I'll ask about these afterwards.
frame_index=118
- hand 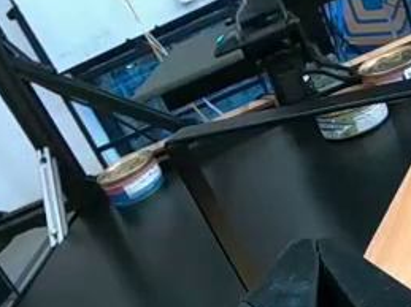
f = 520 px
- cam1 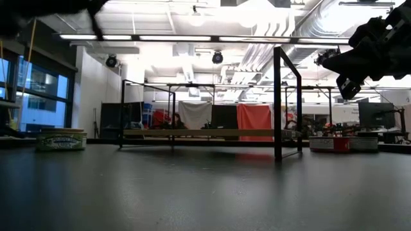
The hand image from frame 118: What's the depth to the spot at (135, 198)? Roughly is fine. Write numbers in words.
seventy-three centimetres
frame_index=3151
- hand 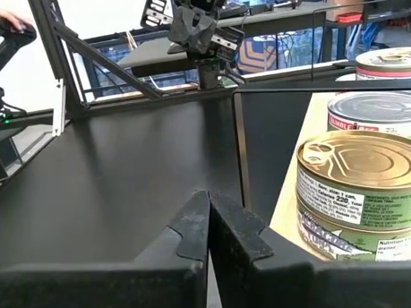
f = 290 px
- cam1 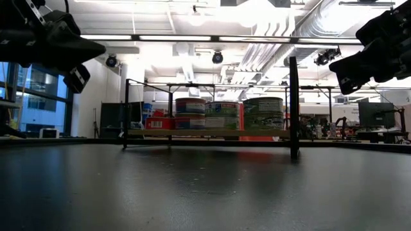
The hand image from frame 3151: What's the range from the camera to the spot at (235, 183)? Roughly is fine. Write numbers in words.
thirty-nine centimetres
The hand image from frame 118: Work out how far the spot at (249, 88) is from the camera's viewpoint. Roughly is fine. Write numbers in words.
one hundred twelve centimetres
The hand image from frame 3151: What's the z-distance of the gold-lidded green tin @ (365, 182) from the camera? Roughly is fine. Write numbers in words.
nineteen centimetres
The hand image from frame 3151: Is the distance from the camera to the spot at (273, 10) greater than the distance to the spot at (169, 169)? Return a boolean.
true
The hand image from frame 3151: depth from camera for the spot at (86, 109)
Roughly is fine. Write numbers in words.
seventy-four centimetres
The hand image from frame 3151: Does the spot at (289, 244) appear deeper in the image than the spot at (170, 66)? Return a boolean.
false
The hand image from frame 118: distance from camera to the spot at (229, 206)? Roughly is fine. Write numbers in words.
fifty-seven centimetres
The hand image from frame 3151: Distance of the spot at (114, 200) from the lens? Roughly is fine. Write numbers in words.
thirty-nine centimetres
